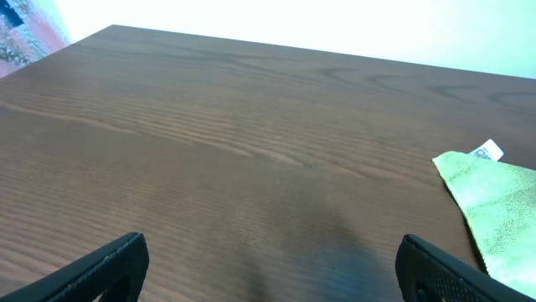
If this image were rotated 180 degrees, which side of the gripper would the white tag @ (488, 151) be on, right or left?
[A] left [B] right
Answer: [A] left
Is the white tag @ (488, 151) inside a full-height crop that spans from the image's right edge to the gripper?
[A] no [B] yes
Answer: [B] yes
If you covered the half of the photo that does show the part of the cloth @ (492, 185), which half would stay visible, right or left?
[A] left [B] right
Answer: [A] left
